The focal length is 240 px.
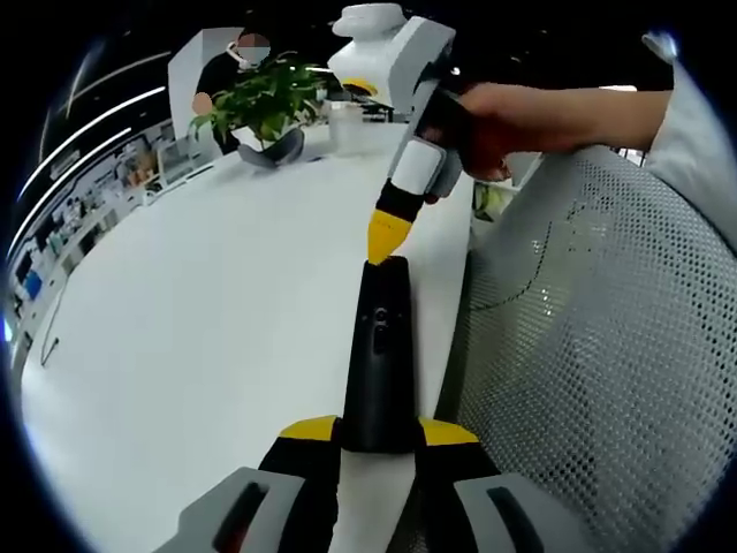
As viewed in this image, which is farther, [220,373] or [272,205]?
[272,205]

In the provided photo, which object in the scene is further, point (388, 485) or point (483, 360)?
point (483, 360)

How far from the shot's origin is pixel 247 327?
0.566ft

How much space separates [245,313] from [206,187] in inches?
21.43

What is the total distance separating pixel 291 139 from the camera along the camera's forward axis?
49.7 centimetres

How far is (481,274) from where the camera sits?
0.203 metres

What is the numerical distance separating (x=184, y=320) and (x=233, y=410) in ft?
0.377

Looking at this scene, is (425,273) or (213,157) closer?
(425,273)

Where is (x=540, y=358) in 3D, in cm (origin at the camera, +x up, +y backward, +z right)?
(-3.6, -11.6, 9.2)

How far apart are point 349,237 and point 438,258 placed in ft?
0.318

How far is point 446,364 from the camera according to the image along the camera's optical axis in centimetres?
15.1

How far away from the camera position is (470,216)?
0.976 feet

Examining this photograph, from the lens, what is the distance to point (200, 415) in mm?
118

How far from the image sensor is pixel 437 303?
0.188 metres

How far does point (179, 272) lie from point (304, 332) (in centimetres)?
21.2

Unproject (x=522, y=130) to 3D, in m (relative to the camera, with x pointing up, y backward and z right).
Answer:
(0.107, -0.111, 0.091)

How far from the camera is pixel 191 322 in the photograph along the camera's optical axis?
174 mm
